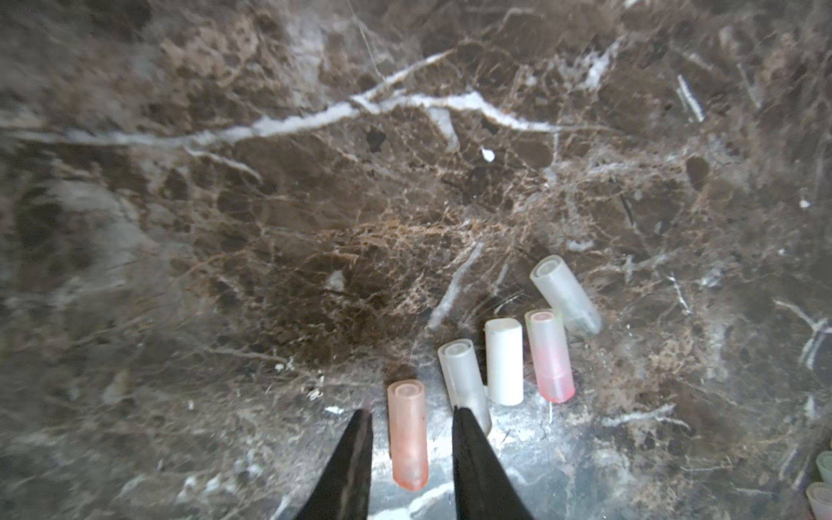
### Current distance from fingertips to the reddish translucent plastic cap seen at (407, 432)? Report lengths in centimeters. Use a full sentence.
The distance from the fingertips to the reddish translucent plastic cap seen at (407, 432) is 2.1 cm.

